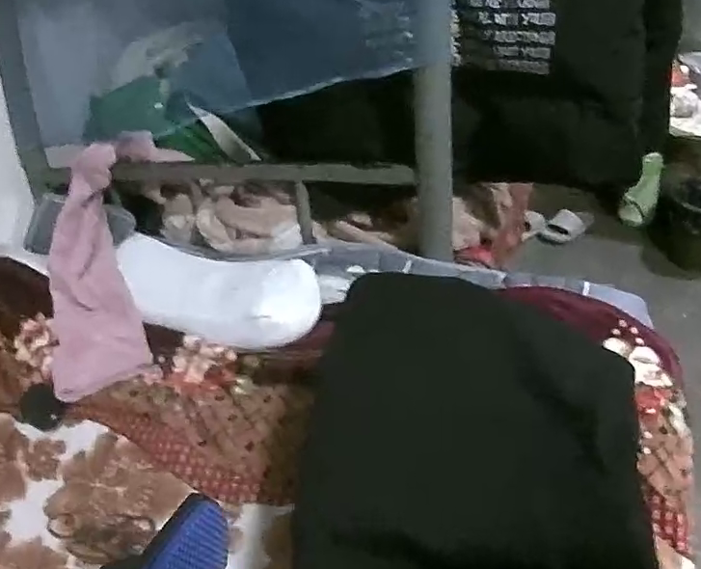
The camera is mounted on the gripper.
(1) How much distance separates the camera from the point at (331, 445)? A rough figure will do. Tell me briefly.
Solution: About 45cm.
(2) Check which of the point at (240, 441) and the folded black garment at (468, 463) is farther from the camera. Answer in a sentence.
Solution: The point at (240, 441), it's more distant.
(3) Point to the white pillow, then give the depth in cm.
Solution: (222, 286), 90cm
(4) Point to a pink cloth.
Solution: (94, 278)
